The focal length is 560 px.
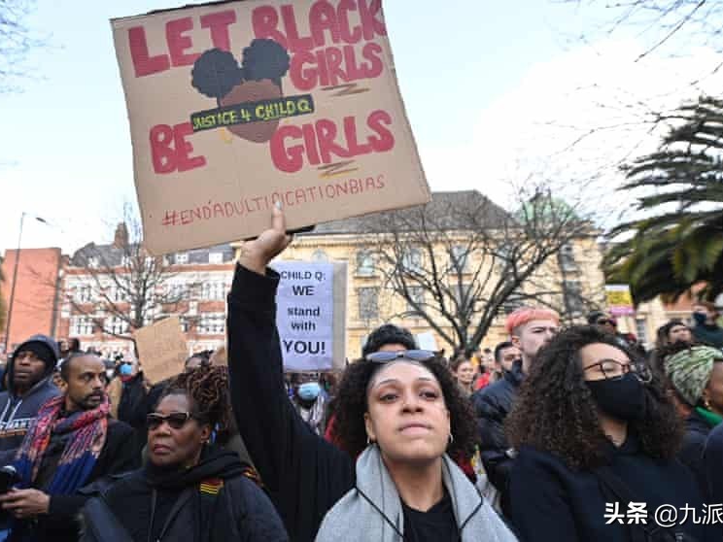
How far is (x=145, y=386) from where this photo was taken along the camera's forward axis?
6.49 m

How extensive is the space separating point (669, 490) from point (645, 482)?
0.09 meters

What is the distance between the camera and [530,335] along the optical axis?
164 inches

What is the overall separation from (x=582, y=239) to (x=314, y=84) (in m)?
17.8

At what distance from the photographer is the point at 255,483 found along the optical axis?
2737 mm

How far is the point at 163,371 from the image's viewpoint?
19.9 feet

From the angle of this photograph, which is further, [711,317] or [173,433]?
[711,317]

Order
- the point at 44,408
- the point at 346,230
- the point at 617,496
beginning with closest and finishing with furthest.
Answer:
the point at 617,496 < the point at 44,408 < the point at 346,230

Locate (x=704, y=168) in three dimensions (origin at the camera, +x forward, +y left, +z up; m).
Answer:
(6.52, -3.88, 1.17)

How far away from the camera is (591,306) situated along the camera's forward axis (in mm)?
18455

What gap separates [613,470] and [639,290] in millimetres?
12457

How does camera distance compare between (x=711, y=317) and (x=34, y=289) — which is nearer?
(x=711, y=317)

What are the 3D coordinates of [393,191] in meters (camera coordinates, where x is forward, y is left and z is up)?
(2.13, -0.12, 0.30)

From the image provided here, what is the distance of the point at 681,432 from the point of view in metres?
2.55

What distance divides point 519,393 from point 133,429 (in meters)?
2.52

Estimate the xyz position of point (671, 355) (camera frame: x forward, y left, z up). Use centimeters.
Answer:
(416, -224, -62)

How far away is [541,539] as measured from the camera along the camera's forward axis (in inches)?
85.7

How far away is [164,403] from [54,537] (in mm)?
1086

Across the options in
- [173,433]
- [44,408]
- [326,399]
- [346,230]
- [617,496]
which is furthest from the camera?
[346,230]

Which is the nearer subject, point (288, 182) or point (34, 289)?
point (288, 182)

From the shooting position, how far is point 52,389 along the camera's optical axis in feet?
13.6

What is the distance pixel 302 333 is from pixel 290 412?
12.0 ft

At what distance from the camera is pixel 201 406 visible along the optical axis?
295cm
